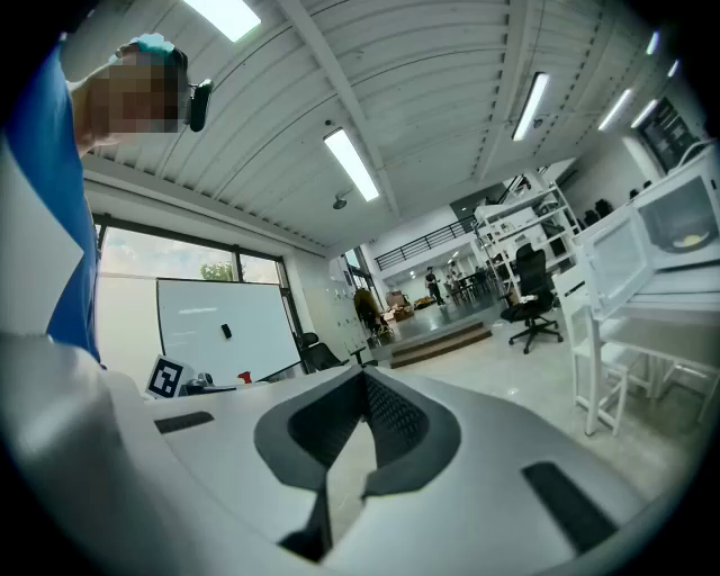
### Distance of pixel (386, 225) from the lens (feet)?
It's roughly 11.8 feet from the lens.

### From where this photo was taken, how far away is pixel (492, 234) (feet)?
Looks like 8.1 feet.

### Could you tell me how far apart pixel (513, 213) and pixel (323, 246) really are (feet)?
Roughly 13.5 feet.

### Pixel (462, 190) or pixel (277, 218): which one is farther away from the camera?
Pixel (462, 190) is deeper.

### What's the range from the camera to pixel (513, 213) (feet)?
7.9 feet, roughly.

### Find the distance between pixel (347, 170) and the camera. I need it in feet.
That's 5.4 feet.

